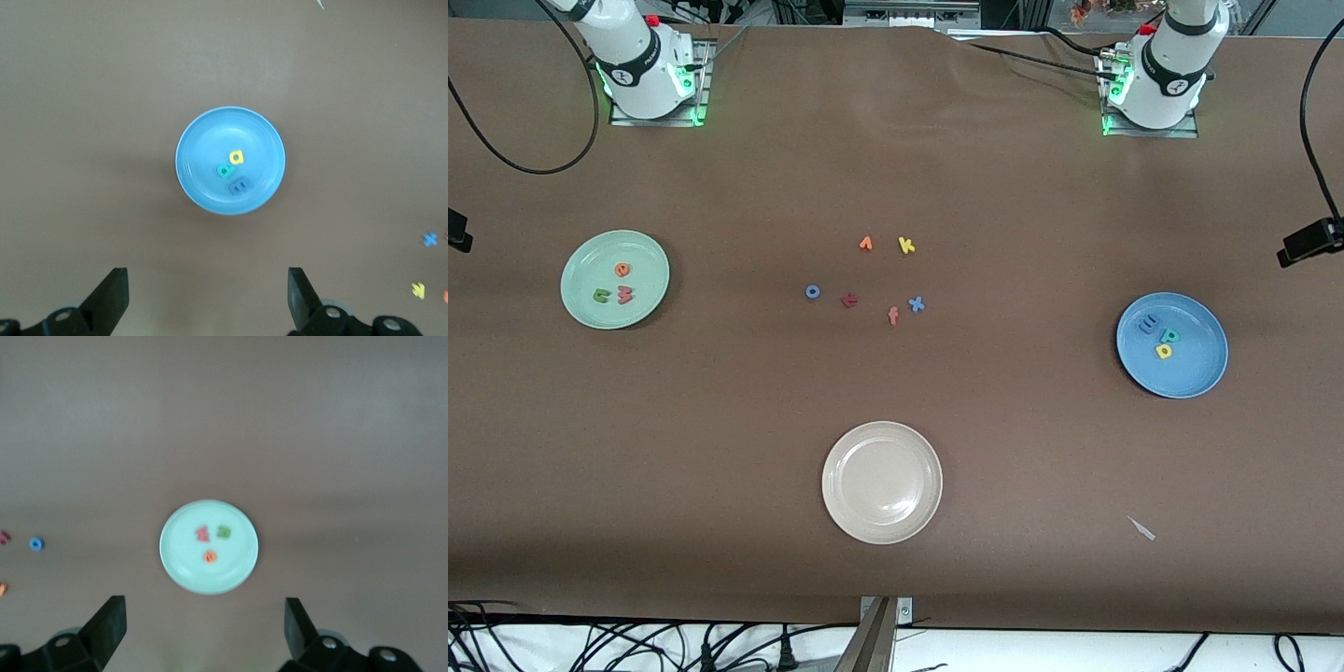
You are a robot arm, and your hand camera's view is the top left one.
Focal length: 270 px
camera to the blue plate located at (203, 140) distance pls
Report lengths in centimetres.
~49.2cm.
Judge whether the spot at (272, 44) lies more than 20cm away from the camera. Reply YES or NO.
YES.
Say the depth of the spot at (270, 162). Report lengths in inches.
~19.8in.
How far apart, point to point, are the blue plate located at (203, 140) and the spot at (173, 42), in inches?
~6.8in.
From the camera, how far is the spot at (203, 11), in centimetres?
~45.0cm.
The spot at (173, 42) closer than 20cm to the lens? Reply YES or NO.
NO.
